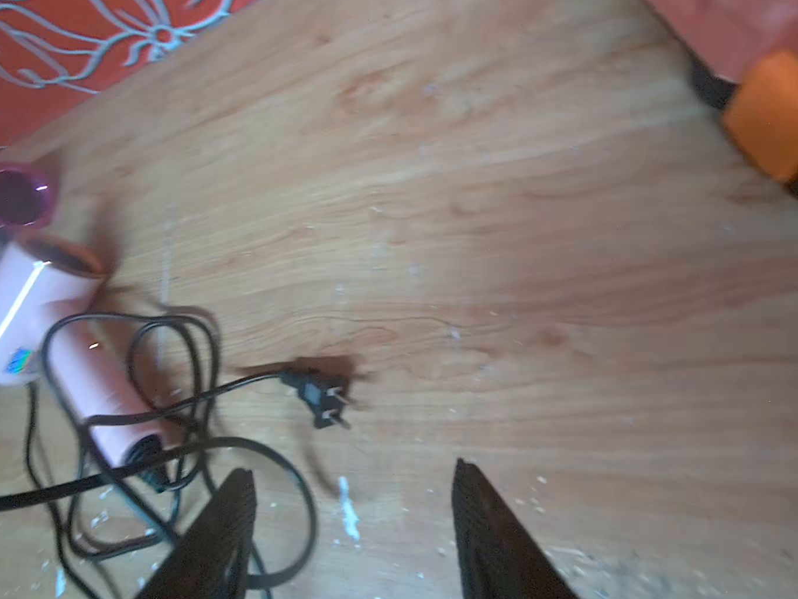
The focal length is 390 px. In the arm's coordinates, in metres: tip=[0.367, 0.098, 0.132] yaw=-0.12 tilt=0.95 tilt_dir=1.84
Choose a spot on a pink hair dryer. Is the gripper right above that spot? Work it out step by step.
Pink hair dryer: at (46, 278)
Where the gripper would land: (469, 462)
Offset right in the image ≈ -0.322 m
Offset up in the image ≈ 0.120 m
Image right, in the arm's axes = (cos(yaw), sin(yaw)) = (cos(-0.12), sin(-0.12)) = (0.993, -0.120)
Image up, in the arm's axes = (-sin(yaw), cos(yaw)) = (0.120, 0.993)
Move = offset right × image right + offset up × image up = -0.322 × (0.993, -0.120) + 0.120 × (0.120, 0.993) = (-0.305, 0.158) m
Target = tip + move = (0.367, 0.098) + (-0.305, 0.158) = (0.062, 0.256) m
Length of the move = √((-0.305)² + 0.158²) = 0.343 m
Lined up (within 0.02 m)? 0.343 ≥ 0.02, so no
